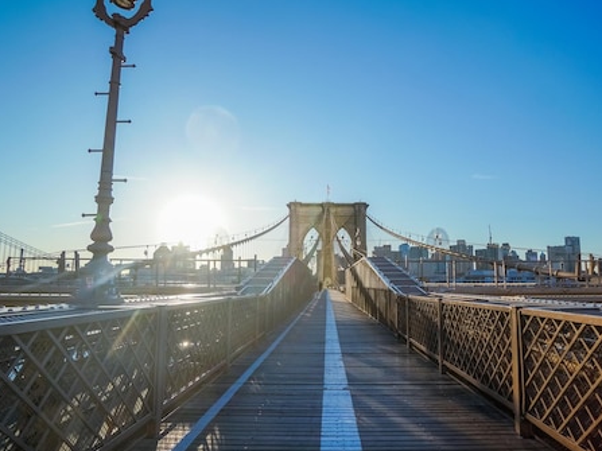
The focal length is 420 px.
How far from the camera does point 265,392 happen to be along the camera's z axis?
5.44 m

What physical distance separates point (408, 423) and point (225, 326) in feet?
12.1

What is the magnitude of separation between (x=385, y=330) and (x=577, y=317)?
9122mm

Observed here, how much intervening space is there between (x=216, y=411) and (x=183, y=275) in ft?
66.9

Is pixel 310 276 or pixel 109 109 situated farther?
pixel 310 276

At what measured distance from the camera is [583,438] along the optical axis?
110 inches

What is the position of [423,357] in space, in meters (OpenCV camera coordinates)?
(2.29, 2.46, 7.51)

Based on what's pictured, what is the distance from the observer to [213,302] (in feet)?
20.0

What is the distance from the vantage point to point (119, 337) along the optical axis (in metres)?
3.48

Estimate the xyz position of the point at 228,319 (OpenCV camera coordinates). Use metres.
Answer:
(-1.18, 1.58, 7.07)

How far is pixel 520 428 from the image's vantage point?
3.63 meters

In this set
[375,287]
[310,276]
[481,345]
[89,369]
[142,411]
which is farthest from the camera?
[310,276]

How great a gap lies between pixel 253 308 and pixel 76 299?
522cm

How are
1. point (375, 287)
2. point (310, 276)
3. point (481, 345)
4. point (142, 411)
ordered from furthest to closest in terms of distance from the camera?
point (310, 276), point (375, 287), point (481, 345), point (142, 411)

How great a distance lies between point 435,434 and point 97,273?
379 centimetres

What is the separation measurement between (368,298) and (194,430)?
1305 cm

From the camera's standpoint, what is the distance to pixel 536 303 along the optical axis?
14.7 feet

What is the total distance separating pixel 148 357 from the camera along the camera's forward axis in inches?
160

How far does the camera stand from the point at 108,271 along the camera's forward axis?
186 inches

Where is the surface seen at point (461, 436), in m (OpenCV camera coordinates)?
(1.48, 1.95, 3.69)

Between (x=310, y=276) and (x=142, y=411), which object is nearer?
(x=142, y=411)

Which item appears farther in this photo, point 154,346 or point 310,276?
point 310,276

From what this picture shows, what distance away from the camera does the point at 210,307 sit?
609cm
